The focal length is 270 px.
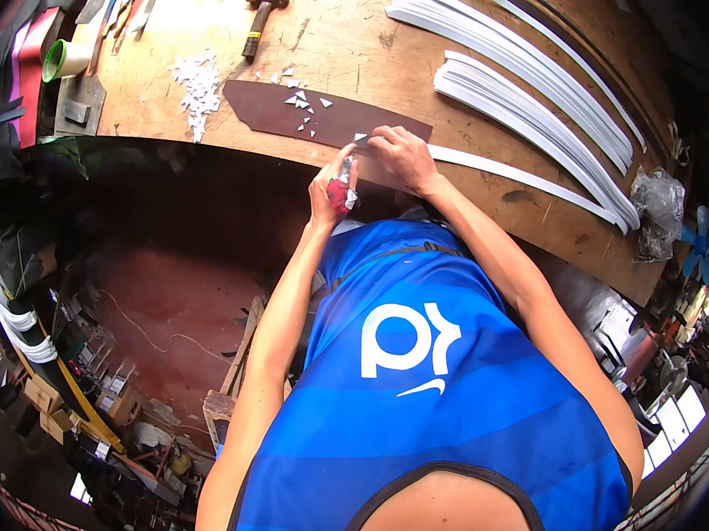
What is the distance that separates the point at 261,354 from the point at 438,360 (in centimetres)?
23.0

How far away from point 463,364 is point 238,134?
1.757ft

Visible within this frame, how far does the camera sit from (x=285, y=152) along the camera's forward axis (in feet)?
1.591

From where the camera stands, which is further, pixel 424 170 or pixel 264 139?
pixel 264 139

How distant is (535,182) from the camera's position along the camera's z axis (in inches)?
19.49

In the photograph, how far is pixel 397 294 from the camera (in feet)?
0.986

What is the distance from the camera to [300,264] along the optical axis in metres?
0.409

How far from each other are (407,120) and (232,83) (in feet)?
1.153

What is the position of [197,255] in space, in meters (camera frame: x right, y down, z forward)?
(-0.894, -0.056, 1.379)

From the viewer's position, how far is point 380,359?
24.8cm

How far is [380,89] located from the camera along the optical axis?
427 mm

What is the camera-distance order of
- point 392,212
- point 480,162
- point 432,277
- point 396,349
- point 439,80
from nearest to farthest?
point 396,349, point 432,277, point 439,80, point 480,162, point 392,212

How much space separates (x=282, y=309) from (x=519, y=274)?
0.330 m

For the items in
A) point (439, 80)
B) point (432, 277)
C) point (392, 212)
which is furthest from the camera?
point (392, 212)

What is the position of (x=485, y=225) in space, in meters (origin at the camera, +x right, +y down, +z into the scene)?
(0.190, -0.058, 0.361)

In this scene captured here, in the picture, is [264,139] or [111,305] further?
[111,305]

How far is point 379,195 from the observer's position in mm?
1201

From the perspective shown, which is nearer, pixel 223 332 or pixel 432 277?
pixel 432 277

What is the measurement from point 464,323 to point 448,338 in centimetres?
3.2

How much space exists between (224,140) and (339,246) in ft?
1.062

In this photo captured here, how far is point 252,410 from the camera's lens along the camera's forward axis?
0.851ft

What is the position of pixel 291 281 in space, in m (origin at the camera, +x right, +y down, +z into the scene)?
(-0.093, 0.024, 0.398)

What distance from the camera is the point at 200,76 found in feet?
1.270
